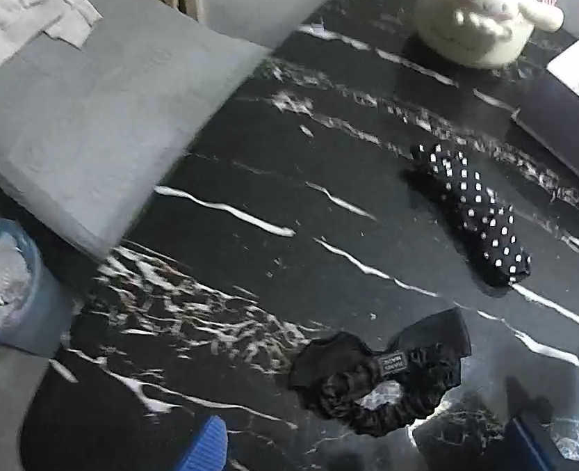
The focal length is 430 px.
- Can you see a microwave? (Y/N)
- N.
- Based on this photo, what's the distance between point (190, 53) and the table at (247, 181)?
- The straight-line distance between point (190, 53) and the table at (247, 181) is 662 mm.
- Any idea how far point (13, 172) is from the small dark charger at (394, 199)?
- The camera can't see the small dark charger from here.
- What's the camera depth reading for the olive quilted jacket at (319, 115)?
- This image doesn't seem to have an olive quilted jacket in it.
